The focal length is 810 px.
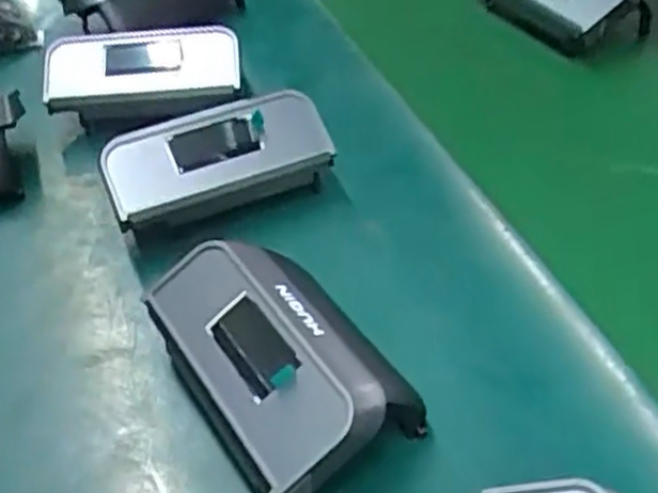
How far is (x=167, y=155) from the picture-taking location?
262mm

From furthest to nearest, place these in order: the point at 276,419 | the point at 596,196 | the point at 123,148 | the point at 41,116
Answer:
the point at 596,196
the point at 41,116
the point at 123,148
the point at 276,419

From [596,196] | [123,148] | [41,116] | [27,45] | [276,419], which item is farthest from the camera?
[596,196]

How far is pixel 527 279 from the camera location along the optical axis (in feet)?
0.742

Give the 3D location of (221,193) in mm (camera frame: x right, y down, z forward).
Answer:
(-35, -17, 265)

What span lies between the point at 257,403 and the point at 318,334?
23 mm

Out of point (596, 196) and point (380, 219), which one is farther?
point (596, 196)

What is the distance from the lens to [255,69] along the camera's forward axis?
0.363 m

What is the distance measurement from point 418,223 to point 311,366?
0.080m

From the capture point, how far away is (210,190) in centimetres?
26.2

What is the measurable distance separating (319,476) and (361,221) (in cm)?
10.3

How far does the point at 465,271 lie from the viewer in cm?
24.1

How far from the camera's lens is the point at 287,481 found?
0.597 feet

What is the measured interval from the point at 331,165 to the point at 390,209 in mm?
25

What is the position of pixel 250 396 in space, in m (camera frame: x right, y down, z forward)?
(-0.019, 0.037, 0.199)

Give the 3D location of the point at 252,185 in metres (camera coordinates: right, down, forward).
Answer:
(-0.025, -0.020, 0.266)

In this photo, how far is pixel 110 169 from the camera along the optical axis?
0.260 metres

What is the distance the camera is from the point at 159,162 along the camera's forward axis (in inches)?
10.28

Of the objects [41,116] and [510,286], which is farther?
[41,116]

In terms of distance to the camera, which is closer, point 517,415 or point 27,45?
point 517,415

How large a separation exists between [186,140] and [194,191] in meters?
0.019

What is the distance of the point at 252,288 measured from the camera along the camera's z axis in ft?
0.700
